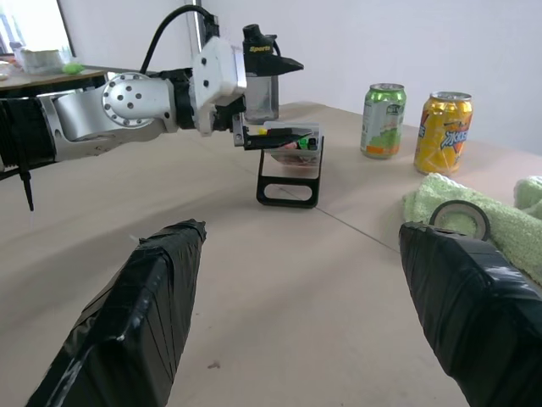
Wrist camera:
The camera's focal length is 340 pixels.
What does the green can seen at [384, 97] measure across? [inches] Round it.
about 2 in
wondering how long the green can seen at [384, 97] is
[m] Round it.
about 0.11 m
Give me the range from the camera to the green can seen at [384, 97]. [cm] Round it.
about 49 cm
